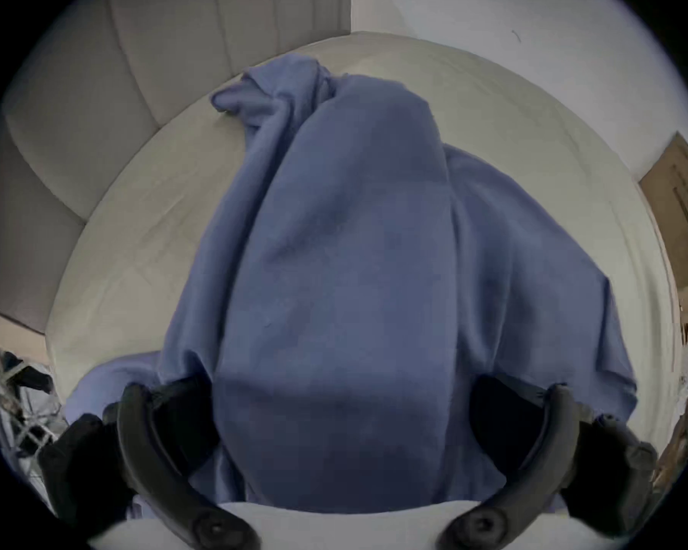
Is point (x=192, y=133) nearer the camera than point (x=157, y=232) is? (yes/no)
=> no
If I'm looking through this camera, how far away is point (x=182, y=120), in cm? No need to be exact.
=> 17 centimeters
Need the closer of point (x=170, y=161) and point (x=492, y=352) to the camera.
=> point (x=492, y=352)
